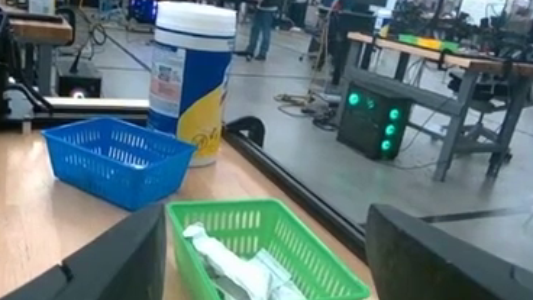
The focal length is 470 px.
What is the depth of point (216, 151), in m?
0.698
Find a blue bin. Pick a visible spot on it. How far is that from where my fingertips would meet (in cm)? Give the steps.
Where the fingertips would meet: pixel (263, 234), depth ≈ 10.9 cm
Blue bin: pixel (102, 158), depth ≈ 51.9 cm
Forward = object depth − fingertip depth = 51.9 − 10.9 = 41.0 cm
Right of the fingertips ≈ -13.7 cm
Down from the fingertips ≈ -1.3 cm
Distance = √(forward² + right² + down²) = √(41.0² + (-13.7)² + (-1.3)²) = 43.2 cm
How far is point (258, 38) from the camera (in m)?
4.391
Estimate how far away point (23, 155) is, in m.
0.621
